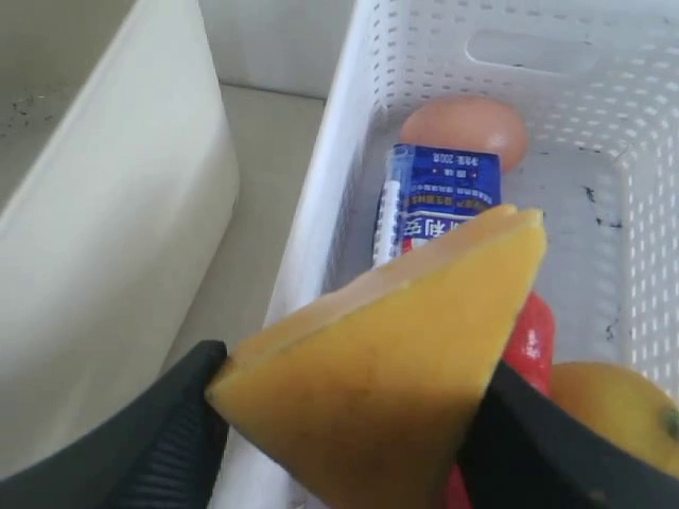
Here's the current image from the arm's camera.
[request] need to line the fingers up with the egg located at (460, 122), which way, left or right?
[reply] Right.
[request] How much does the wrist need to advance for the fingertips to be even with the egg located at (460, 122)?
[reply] Around 5.1 inches.
